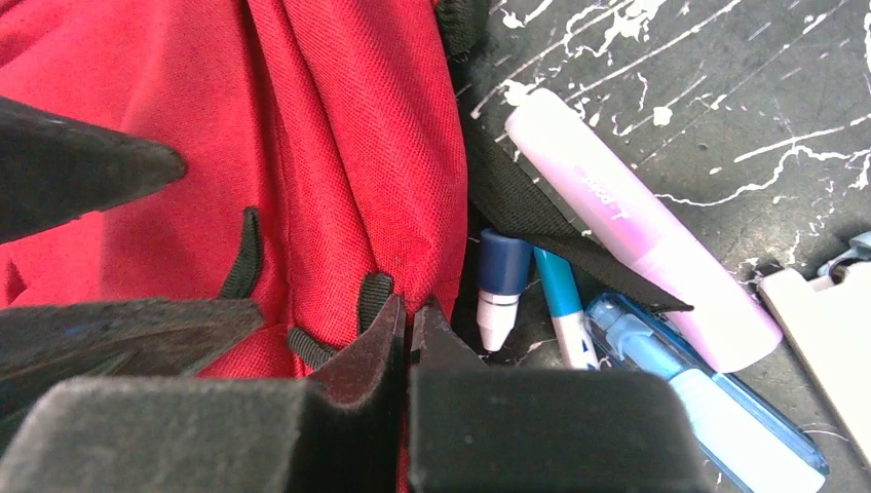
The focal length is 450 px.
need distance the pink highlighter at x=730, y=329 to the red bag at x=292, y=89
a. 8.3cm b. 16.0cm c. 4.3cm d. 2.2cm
b
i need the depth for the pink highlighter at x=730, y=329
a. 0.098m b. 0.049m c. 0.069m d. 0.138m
d
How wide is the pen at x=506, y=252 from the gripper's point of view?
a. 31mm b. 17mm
b
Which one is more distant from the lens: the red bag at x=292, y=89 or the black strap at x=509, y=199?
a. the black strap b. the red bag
a
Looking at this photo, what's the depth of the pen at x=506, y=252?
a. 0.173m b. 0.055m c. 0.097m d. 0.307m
a
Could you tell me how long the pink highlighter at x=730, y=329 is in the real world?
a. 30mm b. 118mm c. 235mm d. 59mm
b
